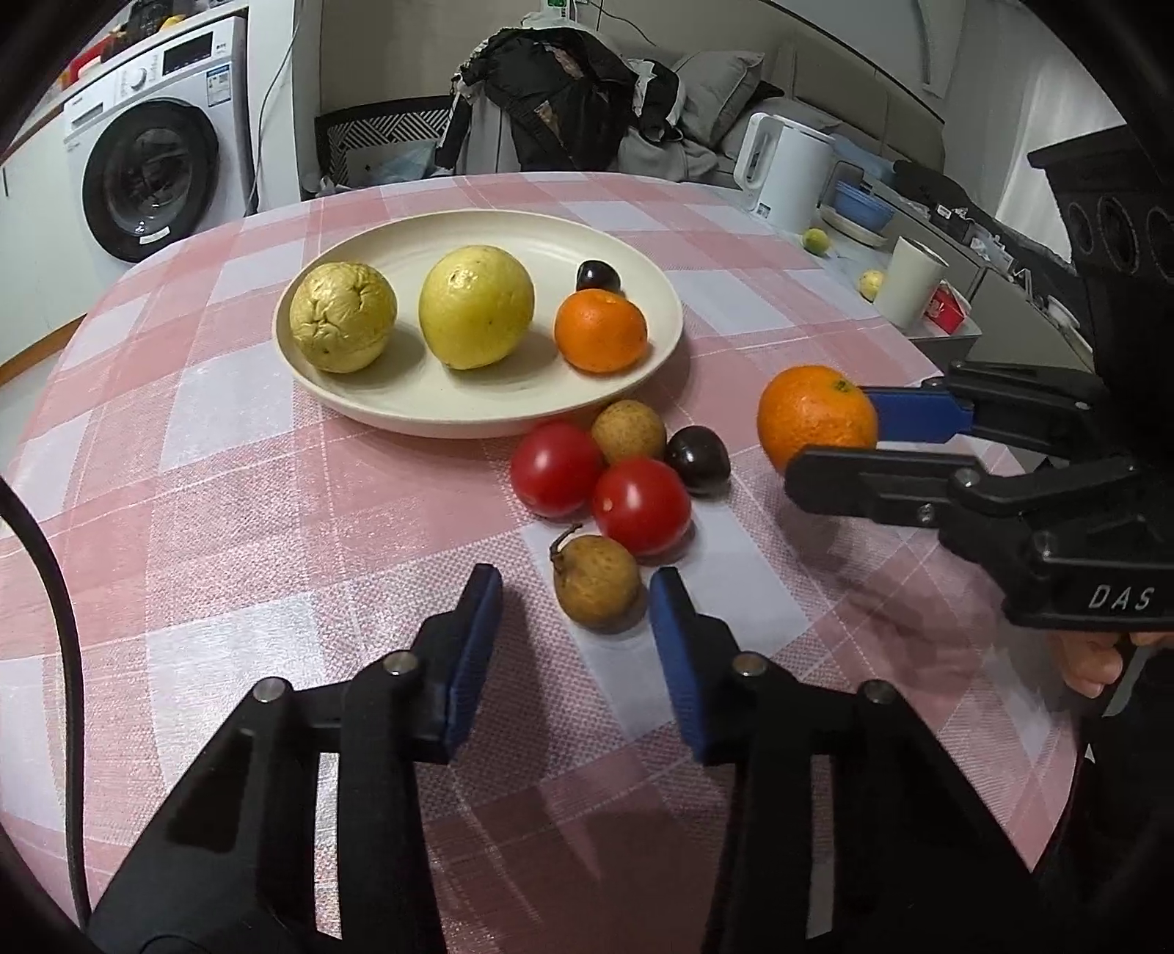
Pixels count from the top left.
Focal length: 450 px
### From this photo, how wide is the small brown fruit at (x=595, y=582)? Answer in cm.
2.3

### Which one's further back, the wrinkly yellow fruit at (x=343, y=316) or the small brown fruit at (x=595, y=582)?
wrinkly yellow fruit

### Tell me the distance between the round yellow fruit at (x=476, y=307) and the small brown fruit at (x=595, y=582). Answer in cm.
10.7

